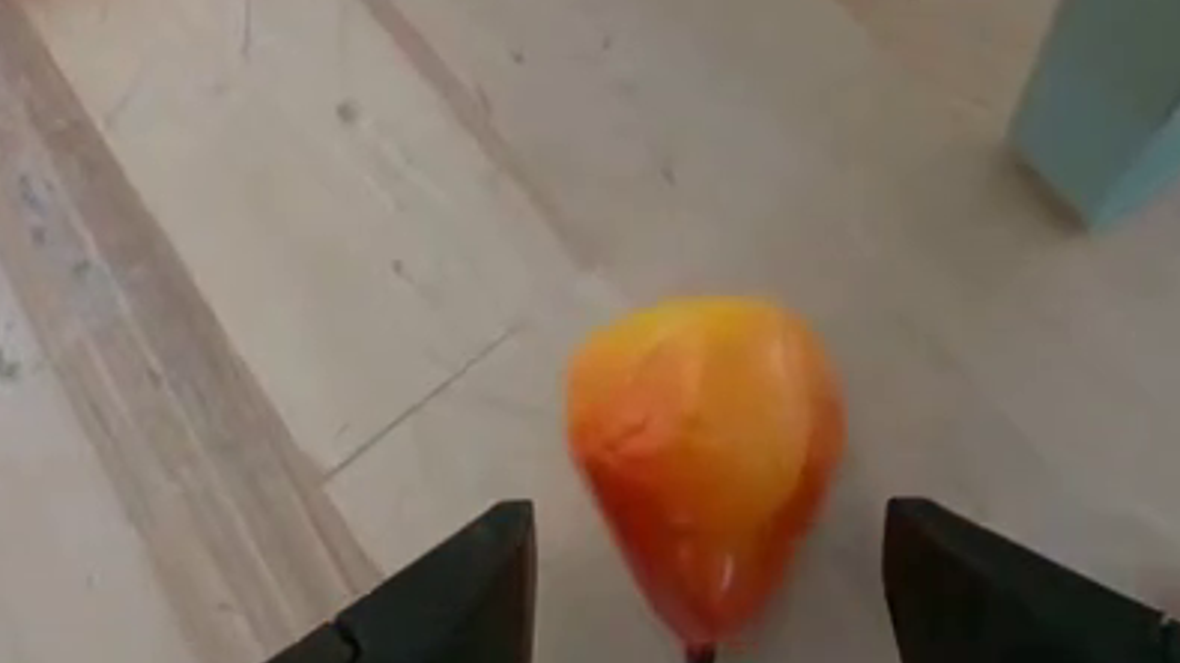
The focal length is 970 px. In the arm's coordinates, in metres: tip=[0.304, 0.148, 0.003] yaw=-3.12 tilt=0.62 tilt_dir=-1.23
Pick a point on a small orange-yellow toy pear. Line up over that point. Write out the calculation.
Small orange-yellow toy pear: pixel (697, 455)
Where the gripper would land: (706, 537)
Error right in the picture ≈ 0.000 m
Error up in the picture ≈ 0.008 m
Picture right, in the arm's axes = (cos(yaw), sin(yaw)) = (cos(-3.12), sin(-3.12)) = (-1.000, -0.022)
Picture up, in the arm's axes = (-sin(yaw), cos(yaw)) = (0.022, -1.000)
Move = error right × picture right + error up × picture up = 0.000 × (-1.000, -0.022) + 0.008 × (0.022, -1.000) = (0.000, -0.008) m
Goal = tip + move = (0.304, 0.148) + (0.000, -0.008) = (0.304, 0.140) m
Length of the move = √(0.000² + (-0.008)²) = 0.008 m
Lined up to begin with (within 0.02 m)? 0.008 < 0.02, so yes
